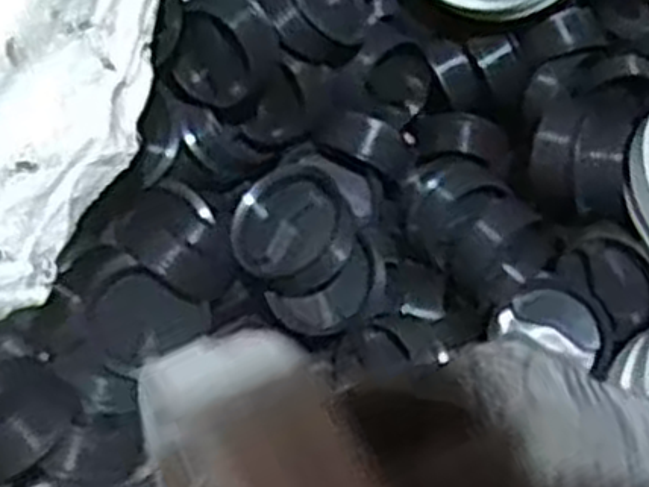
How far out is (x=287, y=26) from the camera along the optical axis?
2.174 feet

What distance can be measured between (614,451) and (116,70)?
38.1 cm

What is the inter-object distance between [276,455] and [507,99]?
48.6 cm

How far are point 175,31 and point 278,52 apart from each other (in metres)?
0.064

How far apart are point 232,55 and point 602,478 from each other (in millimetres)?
425

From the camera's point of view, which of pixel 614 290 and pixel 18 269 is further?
pixel 614 290

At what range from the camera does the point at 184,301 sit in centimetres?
65.9

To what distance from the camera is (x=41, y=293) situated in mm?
604

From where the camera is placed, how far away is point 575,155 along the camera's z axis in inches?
26.07

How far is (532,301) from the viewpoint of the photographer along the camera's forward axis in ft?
2.179

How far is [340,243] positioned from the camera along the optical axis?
652 mm

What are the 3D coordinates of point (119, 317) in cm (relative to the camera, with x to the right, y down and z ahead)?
(-11.8, 4.2, 67.2)

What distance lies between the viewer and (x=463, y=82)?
733mm

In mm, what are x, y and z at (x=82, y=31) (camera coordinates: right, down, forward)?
(-123, -108, 580)

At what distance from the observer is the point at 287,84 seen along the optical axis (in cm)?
69.5

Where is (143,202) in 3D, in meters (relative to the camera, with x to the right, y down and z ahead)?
(-0.107, -0.025, 0.684)

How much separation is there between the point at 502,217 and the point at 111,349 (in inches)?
9.63

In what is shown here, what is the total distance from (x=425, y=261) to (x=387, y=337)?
0.181 ft

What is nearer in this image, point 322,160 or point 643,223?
point 643,223

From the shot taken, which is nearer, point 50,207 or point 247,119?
point 50,207

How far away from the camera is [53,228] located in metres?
0.596
